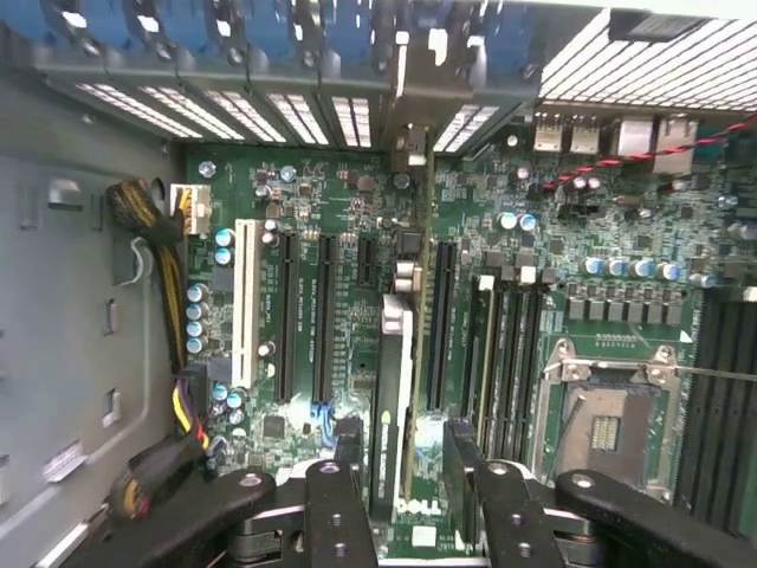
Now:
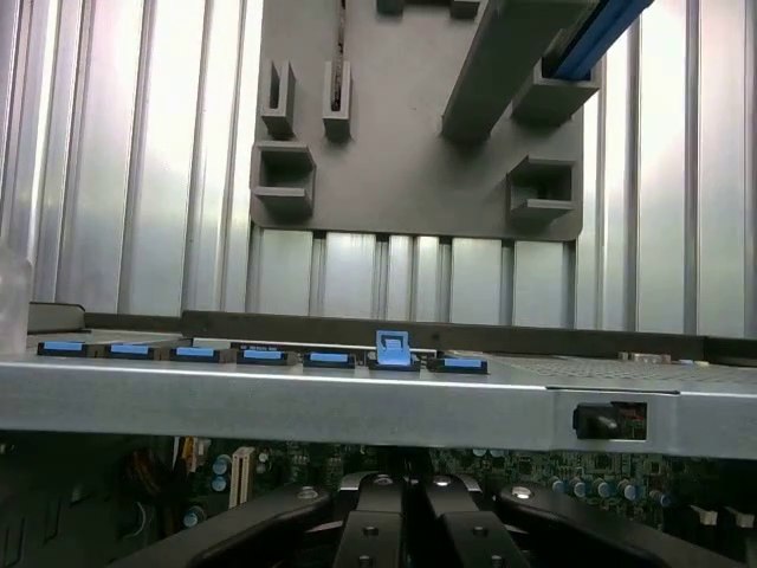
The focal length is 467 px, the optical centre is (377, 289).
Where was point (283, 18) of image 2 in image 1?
out of view
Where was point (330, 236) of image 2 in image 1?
out of view
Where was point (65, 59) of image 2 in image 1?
out of view
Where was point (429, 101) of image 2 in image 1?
out of view
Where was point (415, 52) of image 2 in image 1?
out of view
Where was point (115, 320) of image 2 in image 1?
hidden
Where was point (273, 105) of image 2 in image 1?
out of view
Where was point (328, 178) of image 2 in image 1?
out of view
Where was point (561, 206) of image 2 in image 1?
out of view
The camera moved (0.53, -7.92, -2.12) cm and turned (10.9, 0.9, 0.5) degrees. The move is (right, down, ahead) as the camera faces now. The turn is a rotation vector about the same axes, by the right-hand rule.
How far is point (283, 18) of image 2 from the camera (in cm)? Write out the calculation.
Match in image 1: out of view, so can't triangulate
Estimated depth ≈ 30.4 cm
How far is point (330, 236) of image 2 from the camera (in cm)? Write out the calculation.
Match in image 1: out of view, so can't triangulate
Estimated depth ≈ 29.7 cm
